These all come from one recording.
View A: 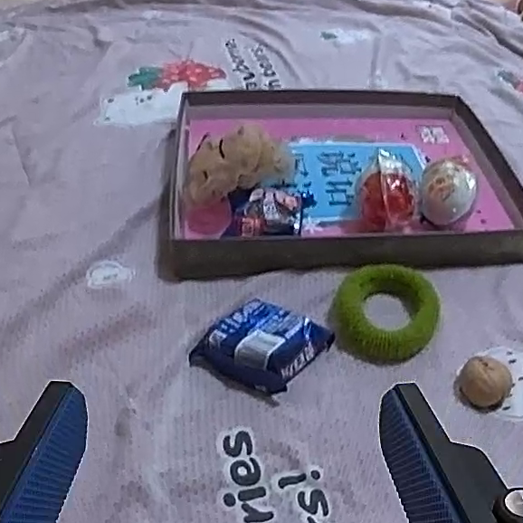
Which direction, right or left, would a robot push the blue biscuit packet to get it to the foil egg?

right

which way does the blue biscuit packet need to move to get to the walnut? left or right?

right

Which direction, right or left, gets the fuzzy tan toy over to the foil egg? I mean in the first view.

right

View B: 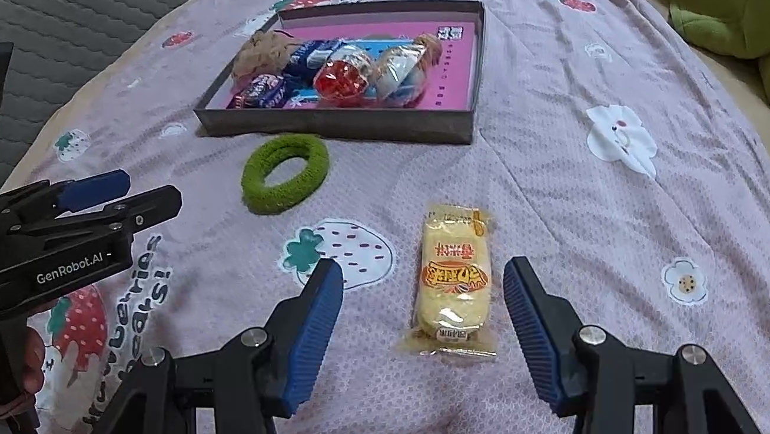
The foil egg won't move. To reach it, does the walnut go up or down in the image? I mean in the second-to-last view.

up

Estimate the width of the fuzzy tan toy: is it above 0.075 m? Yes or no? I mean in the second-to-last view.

no

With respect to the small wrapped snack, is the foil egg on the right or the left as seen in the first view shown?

right

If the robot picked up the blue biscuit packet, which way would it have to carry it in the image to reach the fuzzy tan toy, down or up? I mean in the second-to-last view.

up

